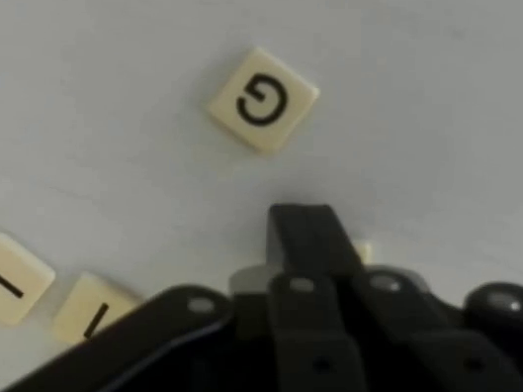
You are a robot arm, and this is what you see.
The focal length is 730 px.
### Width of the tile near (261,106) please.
0.019 m.

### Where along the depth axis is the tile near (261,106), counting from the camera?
0.166 m.

